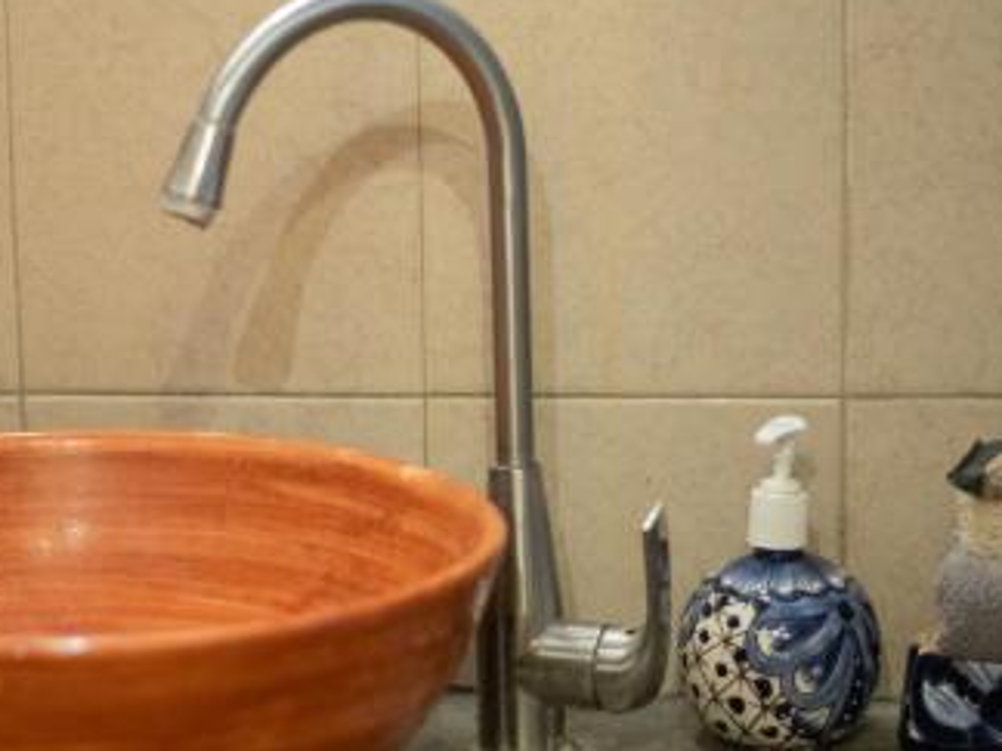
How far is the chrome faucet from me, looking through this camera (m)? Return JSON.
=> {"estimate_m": 1.69}
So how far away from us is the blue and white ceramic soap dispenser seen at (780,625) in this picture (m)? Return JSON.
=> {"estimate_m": 1.68}
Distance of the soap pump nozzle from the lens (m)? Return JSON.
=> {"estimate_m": 1.70}
